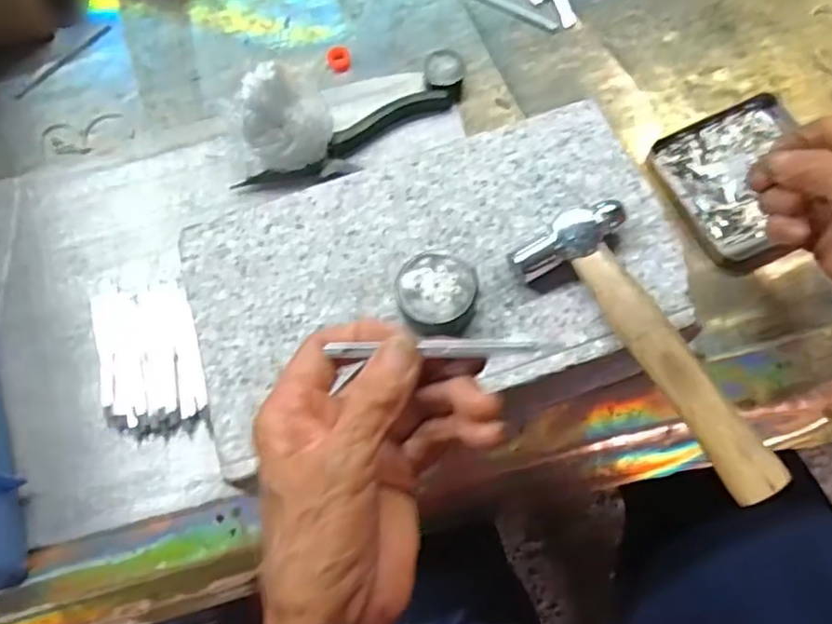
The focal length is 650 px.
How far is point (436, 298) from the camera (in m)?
0.303
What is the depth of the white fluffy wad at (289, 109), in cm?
42.4
